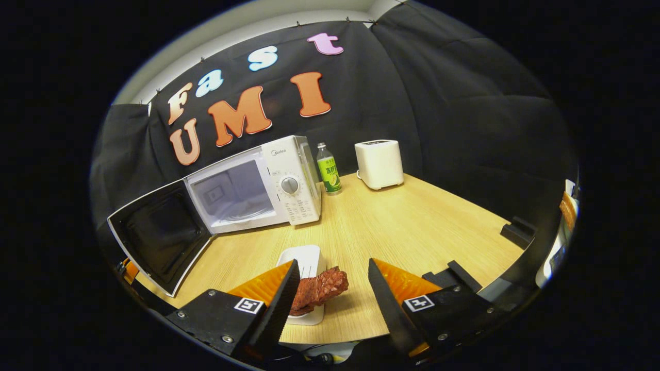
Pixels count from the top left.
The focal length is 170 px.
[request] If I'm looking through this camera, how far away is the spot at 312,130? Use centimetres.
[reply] about 76.9 cm
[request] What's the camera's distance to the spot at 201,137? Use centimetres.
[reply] about 70.0 cm
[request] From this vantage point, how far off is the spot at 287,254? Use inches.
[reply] about 9.7 in
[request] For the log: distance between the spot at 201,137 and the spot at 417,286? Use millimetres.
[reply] about 1120 mm
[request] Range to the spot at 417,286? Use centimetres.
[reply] about 8.3 cm
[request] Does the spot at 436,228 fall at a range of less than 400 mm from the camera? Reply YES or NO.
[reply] YES
